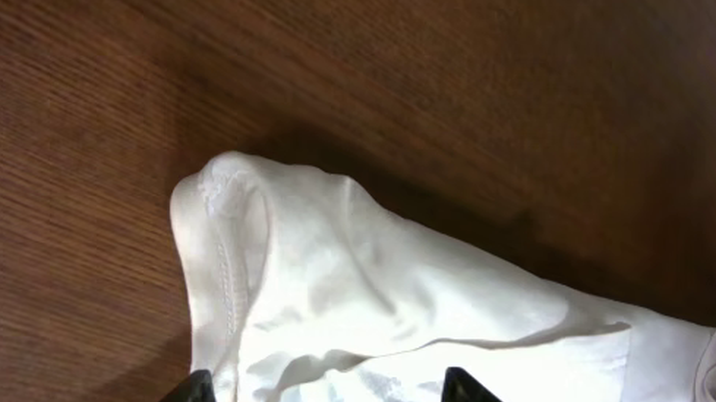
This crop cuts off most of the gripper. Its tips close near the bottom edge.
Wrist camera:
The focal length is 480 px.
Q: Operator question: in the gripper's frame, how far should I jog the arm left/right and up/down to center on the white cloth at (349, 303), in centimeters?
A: 0.6 centimeters to the right / 2.2 centimeters down
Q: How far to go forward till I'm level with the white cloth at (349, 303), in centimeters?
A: 6.3 centimeters
